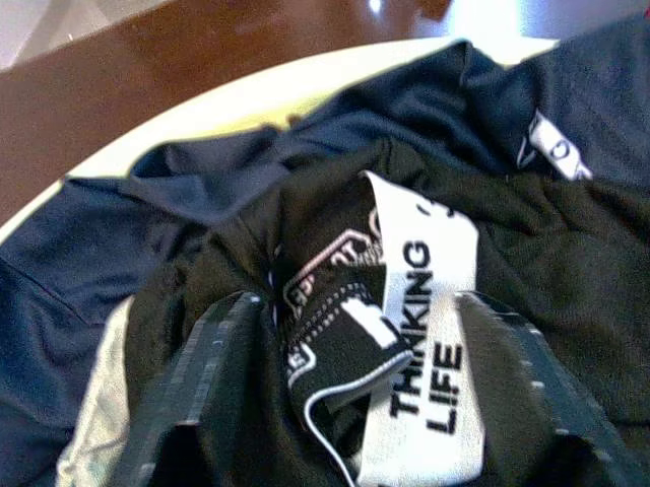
Prompt: Is the camera closer to point <158, 239> than to point <369, 329>?
Response: nope

Prompt: I want to know how far point <117, 306> is from the camera. Roughly is fine.
Response: Roughly 0.14 m.

Prompt: Say the depth of point <332, 412>. Roughly is fine.
Response: 0.09 m, roughly.

Prompt: What depth does the camera see point <491, 201> at? Roughly is fine.
Response: Point <491, 201> sits about 0.12 m away.

Prompt: Would you say point <84, 336> sits under 0.2 m away from the camera?
Response: yep

